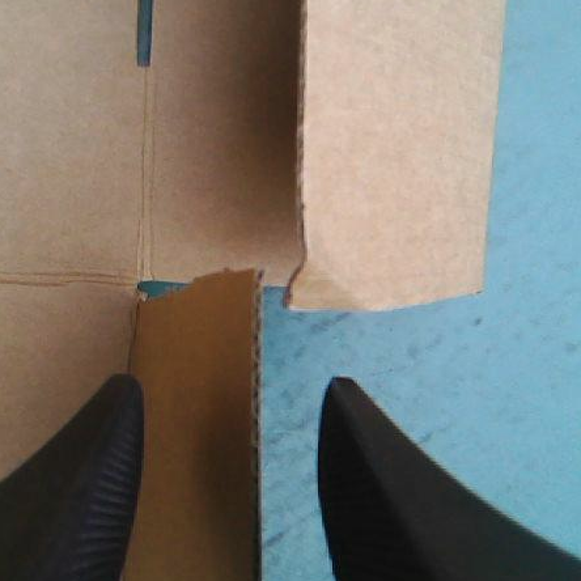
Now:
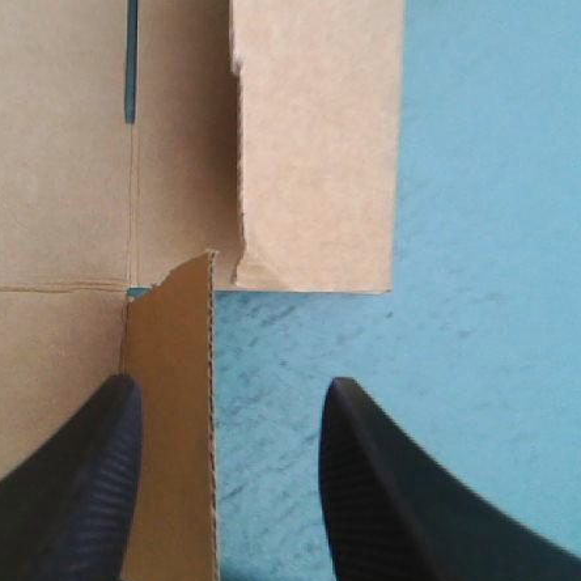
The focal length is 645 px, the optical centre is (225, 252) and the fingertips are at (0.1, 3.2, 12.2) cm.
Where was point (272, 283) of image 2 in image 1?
[341, 302]
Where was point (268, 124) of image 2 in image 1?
[342, 71]
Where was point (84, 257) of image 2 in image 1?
[82, 240]
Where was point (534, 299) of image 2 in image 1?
out of view
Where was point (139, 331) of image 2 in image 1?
[155, 343]
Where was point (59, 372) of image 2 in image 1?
[49, 390]
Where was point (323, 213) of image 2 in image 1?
[409, 198]
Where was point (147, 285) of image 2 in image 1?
[164, 282]
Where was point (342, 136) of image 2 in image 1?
[436, 90]
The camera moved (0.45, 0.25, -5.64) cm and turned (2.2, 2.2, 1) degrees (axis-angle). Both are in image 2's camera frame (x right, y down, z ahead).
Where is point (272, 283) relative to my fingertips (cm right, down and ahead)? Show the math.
Match in image 1: (341, 302)
Lens distortion: small
Without the rotation = (341, 302) rotated by (-2.2, -2.2, -1) degrees = (317, 325)
Disparity in x = 317 - 272 = 45 px
Pixels from centre = 317 - 225 = 92 px
Depth = (focal length * move right - pixels from centre * move ahead) / disparity = (645 * 0.45 - 92 * (-5.64)) / 45 = (290.25 - (-518.88)) / 45 = 809.13 / 45 = 18.0 cm
Right of the camera = (x - centre x) * depth / focal length = (272 - 225) * 18.0 / 645 = 1.3 cm
Down from the camera = (y - centre y) * depth / focal length = (283 - 252) * 18.0 / 645 = 0.9 cm
From the fingertips = (right, down, depth) - fingertips = (1.3, 0.9, 18.0) - (0.1, 3.2, 12.2) = (1.2, -2.3, 5.8) cm
Would closing now pinch that exact spot? no
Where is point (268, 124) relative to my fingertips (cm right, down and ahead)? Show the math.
Match in image 1: (342, 71)
Lens distortion: small
Without the rotation = (342, 71) rotated by (-2.2, -2.2, -1) degrees = (313, 97)
Disparity in x = 313 - 268 = 45 px
Pixels from centre = 313 - 225 = 88 px
Depth = (focal length * move right - pixels from centre * move ahead) / disparity = (645 * 0.45 - 88 * (-5.64)) / 45 = (290.25 - (-496.32)) / 45 = 786.57 / 45 = 17.5 cm
Right of the camera = (x - centre x) * depth / focal length = (268 - 225) * 17.5 / 645 = 1.2 cm
Down from the camera = (y - centre y) * depth / focal length = (124 - 252) * 17.5 / 645 = -3.5 cm
From the fingertips = (right, down, depth) - fingertips = (1.2, -3.5, 17.5) - (0.1, 3.2, 12.2) = (1.1, -6.7, 5.3) cm
Would closing now pinch that exact spot? no
